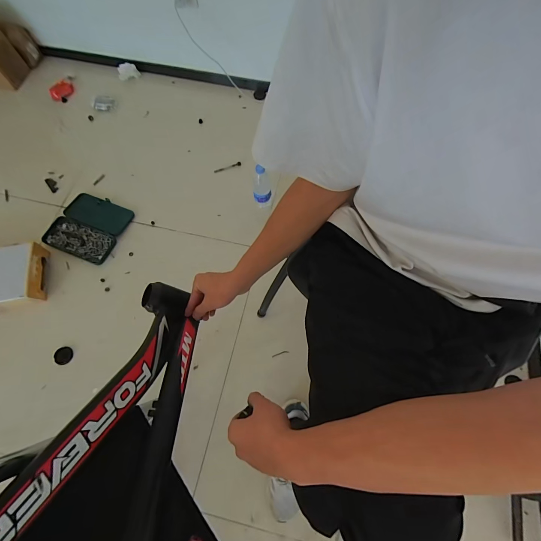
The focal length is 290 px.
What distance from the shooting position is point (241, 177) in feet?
3.90

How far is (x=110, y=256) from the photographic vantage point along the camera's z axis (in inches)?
40.36

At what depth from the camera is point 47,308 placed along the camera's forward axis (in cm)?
93.4

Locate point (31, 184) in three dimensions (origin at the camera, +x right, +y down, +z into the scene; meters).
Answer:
(-0.919, -0.331, 1.109)

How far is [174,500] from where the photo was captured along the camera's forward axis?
0.43m

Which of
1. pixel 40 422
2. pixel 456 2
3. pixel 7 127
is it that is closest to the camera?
pixel 456 2

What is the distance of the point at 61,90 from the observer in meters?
1.23

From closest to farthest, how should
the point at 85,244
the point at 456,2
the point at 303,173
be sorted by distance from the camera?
the point at 456,2 → the point at 303,173 → the point at 85,244

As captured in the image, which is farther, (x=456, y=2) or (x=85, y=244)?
(x=85, y=244)

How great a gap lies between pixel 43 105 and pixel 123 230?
694mm

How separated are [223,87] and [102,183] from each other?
0.68 metres

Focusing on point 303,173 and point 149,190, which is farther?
point 149,190

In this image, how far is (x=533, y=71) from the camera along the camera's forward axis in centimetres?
13.8

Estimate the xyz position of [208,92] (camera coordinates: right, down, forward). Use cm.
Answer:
(-27.4, -79.1, 128.5)

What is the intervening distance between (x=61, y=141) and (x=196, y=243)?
0.74 meters

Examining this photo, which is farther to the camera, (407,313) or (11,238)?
(11,238)

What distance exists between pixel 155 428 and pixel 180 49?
1.50 meters

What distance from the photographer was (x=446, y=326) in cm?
37.6

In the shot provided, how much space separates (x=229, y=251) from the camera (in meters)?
1.05

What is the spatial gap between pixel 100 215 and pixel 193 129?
0.52m

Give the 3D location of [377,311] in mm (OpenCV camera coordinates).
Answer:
(142, 54, 383)

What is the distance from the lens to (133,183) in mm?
1118

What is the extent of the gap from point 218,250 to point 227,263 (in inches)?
2.33
